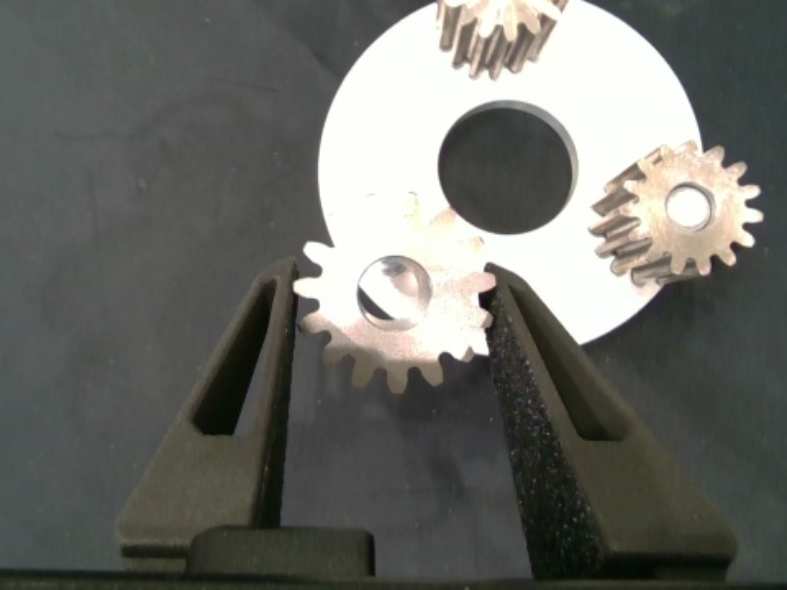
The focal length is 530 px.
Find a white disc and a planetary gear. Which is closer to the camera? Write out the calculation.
White disc: pixel (600, 89), depth ≈ 19.9 cm
Planetary gear: pixel (495, 31), depth ≈ 17.8 cm
Compare the depths: 17.8 < 19.9
Answer: planetary gear
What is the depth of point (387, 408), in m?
0.201
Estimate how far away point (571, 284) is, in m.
0.194
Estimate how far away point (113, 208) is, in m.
0.214
